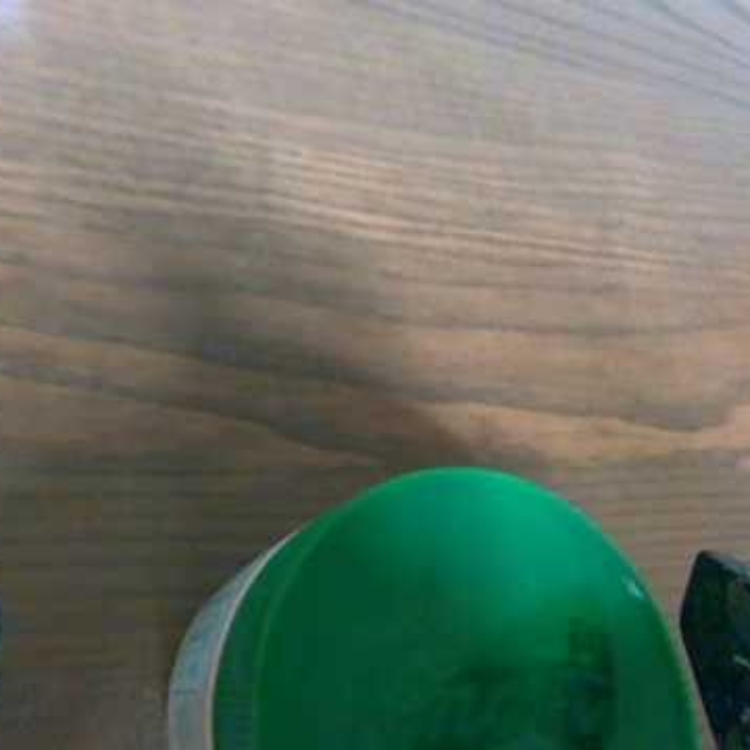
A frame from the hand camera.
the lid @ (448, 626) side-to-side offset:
1.5 centimetres to the right
